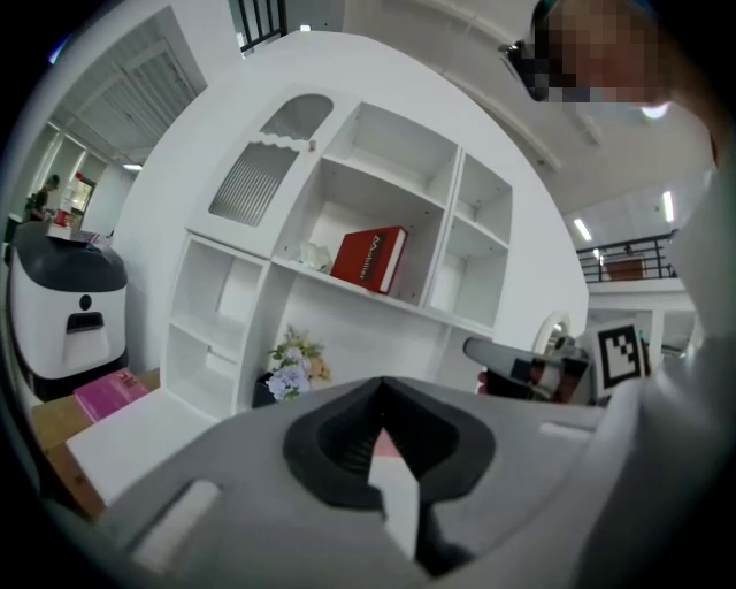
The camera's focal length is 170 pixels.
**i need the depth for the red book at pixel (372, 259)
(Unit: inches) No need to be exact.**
18

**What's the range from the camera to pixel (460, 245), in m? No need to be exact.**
0.65

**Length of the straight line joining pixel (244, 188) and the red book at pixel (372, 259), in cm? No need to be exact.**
41

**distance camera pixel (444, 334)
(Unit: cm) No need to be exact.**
75

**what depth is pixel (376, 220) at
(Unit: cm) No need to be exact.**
69

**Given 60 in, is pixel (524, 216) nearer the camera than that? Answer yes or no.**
Yes.

